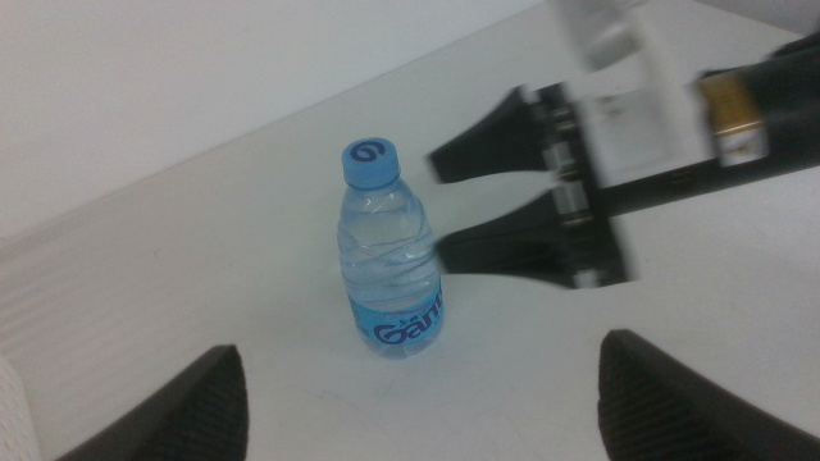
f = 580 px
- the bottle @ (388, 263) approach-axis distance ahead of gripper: 22 cm
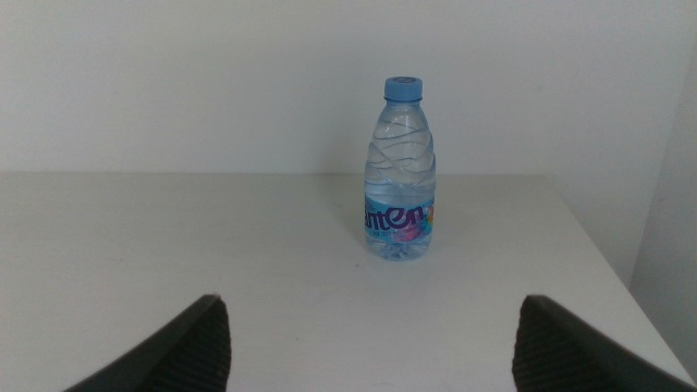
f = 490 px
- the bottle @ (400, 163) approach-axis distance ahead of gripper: 31 cm
